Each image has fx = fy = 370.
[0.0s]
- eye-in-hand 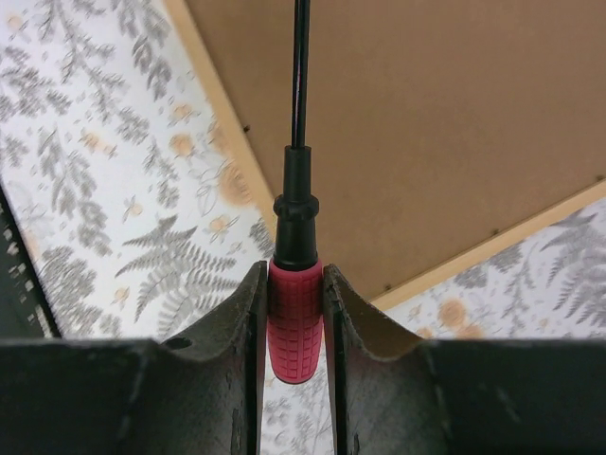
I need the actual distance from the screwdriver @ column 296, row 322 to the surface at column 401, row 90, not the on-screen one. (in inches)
10.5 inches
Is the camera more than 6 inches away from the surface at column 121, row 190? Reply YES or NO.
YES
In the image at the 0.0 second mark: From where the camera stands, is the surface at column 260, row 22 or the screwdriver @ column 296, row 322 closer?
The screwdriver @ column 296, row 322
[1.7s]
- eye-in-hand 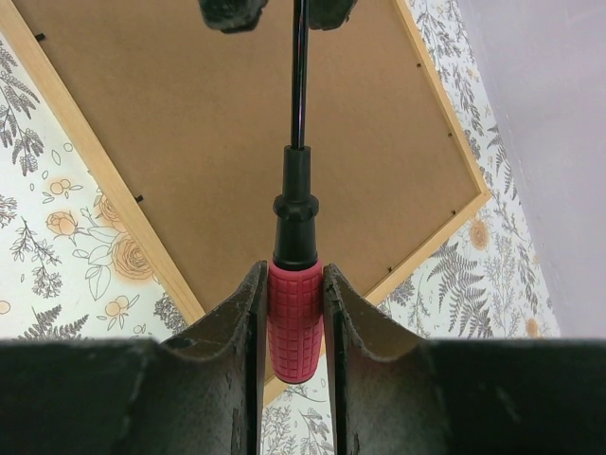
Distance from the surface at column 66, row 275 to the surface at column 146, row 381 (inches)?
10.9 inches
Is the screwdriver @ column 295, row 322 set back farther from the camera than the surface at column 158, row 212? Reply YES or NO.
NO
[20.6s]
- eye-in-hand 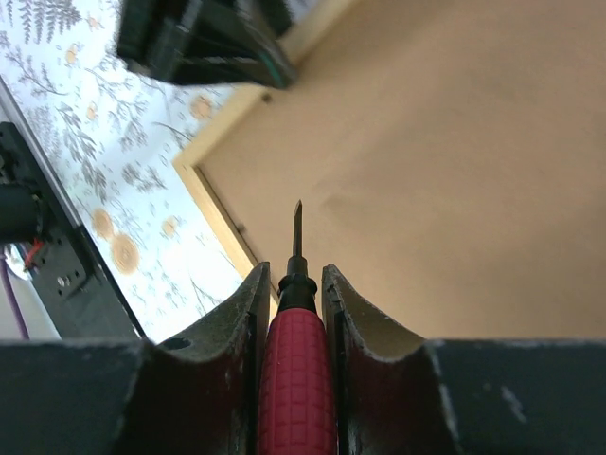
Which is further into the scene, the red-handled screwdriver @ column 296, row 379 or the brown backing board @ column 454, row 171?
The brown backing board
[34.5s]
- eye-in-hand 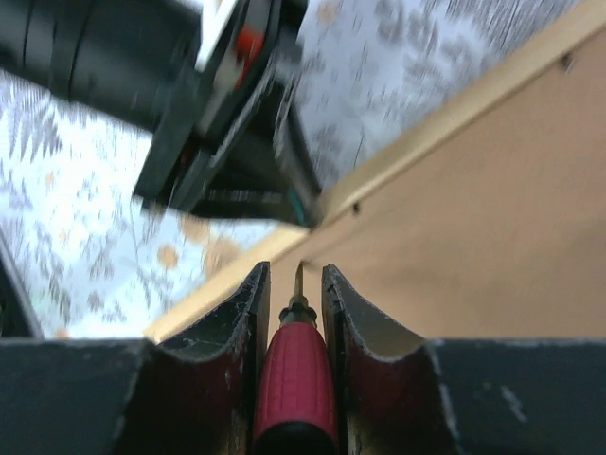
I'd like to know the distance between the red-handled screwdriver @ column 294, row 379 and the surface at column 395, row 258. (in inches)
5.4 inches
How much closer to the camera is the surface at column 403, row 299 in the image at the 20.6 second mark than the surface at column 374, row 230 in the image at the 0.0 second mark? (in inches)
4.3 inches
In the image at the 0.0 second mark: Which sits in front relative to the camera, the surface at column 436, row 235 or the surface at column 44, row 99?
The surface at column 44, row 99
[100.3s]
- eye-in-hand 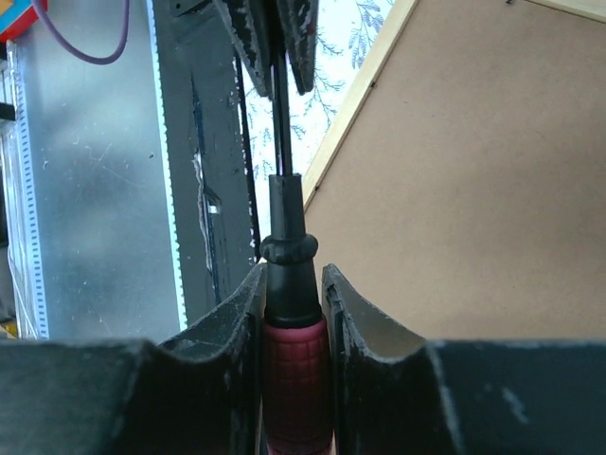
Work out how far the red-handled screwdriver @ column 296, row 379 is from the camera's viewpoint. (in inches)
4.1 inches
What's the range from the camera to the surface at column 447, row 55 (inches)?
10.6 inches
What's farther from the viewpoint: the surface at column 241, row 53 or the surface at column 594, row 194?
The surface at column 594, row 194
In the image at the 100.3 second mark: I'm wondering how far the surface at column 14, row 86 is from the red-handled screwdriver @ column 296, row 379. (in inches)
30.7 inches
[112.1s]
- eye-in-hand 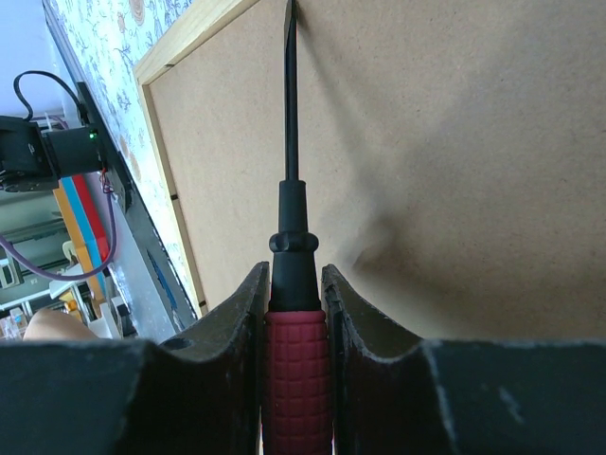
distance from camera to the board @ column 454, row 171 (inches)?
4.0 inches
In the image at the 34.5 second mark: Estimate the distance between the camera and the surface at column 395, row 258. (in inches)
8.5 inches
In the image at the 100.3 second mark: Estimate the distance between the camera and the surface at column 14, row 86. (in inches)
25.0 inches
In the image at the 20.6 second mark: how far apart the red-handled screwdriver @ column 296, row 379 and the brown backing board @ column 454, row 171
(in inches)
6.3 inches
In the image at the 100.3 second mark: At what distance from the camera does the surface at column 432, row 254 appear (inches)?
11.1 inches
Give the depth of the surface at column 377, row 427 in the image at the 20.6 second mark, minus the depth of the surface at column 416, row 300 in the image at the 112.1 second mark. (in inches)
-2.7 inches
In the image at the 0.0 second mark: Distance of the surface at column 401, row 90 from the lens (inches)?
13.0 inches
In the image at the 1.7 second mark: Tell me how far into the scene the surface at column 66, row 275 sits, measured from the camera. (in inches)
10.5 inches
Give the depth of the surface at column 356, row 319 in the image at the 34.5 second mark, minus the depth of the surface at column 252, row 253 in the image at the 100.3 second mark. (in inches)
-11.6 inches
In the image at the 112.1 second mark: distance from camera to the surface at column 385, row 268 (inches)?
5.4 inches
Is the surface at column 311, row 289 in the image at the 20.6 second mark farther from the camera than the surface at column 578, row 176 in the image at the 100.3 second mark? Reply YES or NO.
NO
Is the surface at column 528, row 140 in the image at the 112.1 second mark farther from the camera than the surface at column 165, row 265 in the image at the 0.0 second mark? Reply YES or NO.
NO
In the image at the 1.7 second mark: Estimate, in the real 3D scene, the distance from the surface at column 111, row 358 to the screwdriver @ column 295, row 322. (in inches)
4.2 inches
